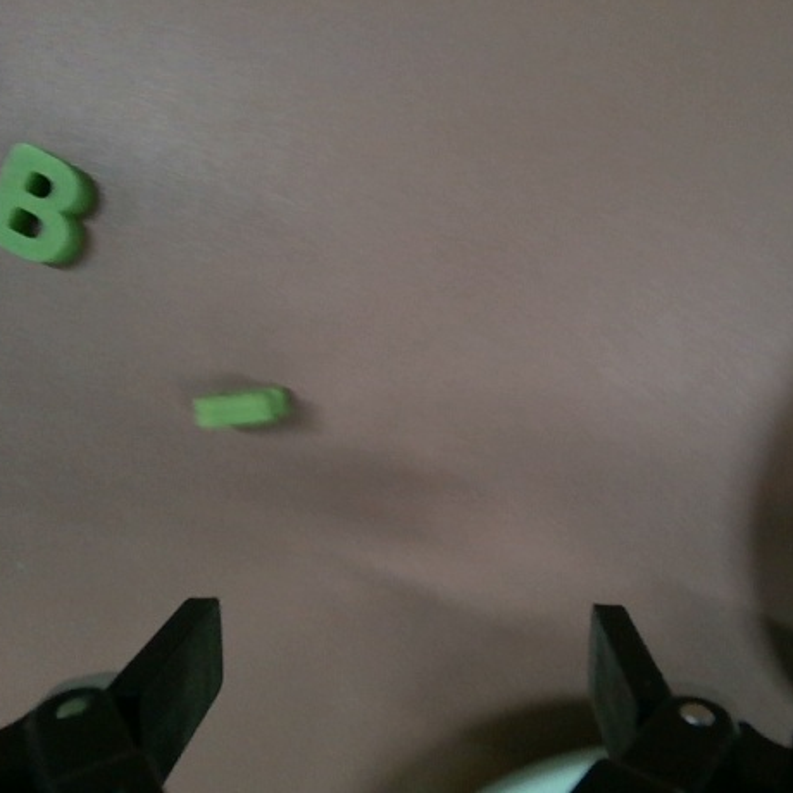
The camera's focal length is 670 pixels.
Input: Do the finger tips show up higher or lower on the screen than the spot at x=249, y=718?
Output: higher
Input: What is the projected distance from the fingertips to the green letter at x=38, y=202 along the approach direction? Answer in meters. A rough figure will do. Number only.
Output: 0.04
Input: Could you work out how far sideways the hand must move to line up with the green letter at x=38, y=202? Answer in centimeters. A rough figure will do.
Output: left 11
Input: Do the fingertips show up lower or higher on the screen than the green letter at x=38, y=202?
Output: lower
